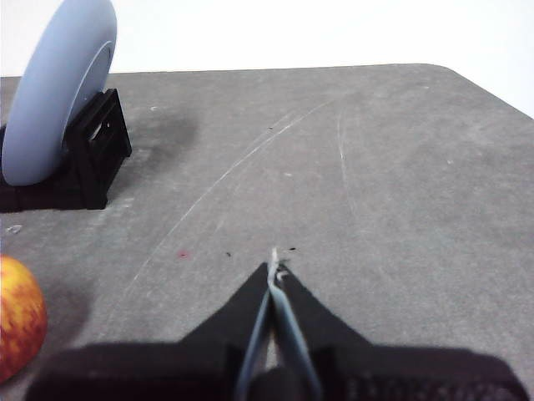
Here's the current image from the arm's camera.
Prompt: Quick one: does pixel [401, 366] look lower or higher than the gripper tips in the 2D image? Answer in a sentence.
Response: Pixel [401, 366] is lower in the 2D image.

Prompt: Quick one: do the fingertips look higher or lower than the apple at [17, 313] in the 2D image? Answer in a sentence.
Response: In the 2D image, the fingertips appear higher than the apple at [17, 313].

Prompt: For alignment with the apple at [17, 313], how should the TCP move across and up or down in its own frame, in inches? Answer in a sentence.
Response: It needs 5.4 inches left and 2.3 inches down.

